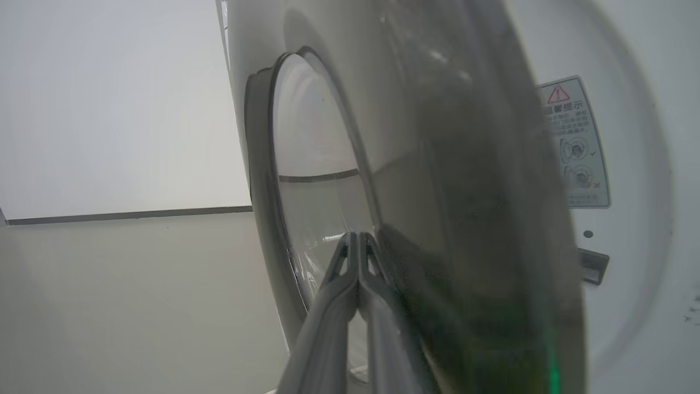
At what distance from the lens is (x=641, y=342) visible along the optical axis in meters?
0.169

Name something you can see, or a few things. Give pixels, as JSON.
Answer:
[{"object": "warning sticker", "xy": [574, 143]}]
